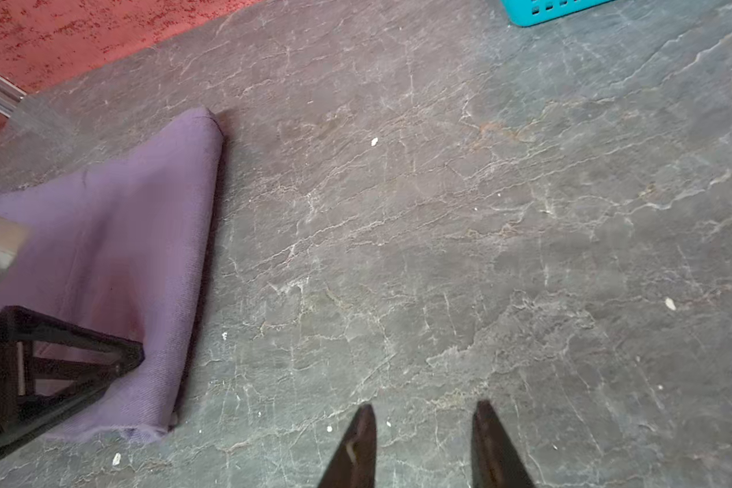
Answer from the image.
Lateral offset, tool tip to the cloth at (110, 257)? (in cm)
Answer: left by 29.0
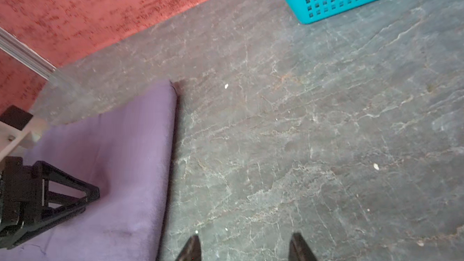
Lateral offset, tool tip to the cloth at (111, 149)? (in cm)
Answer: left by 21.7
